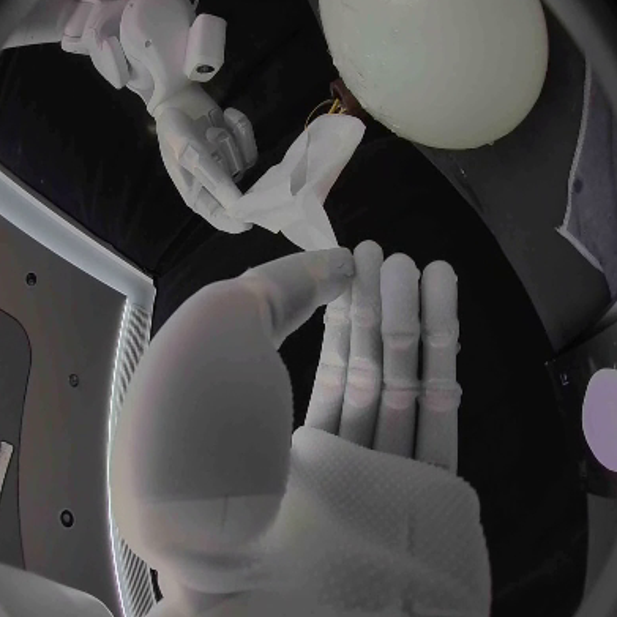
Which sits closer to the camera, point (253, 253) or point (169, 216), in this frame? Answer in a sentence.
Point (253, 253) is nearer the lens.
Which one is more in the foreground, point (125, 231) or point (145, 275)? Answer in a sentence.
I'd say point (125, 231).
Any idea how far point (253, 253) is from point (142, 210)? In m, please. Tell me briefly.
approx 0.866m
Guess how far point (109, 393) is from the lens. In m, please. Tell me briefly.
0.937m, roughly.
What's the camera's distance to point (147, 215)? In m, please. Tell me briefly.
Estimated at 1.113m.
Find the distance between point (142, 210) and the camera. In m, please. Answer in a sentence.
It's about 1.073m away.
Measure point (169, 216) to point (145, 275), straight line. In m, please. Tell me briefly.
roughly 0.595m
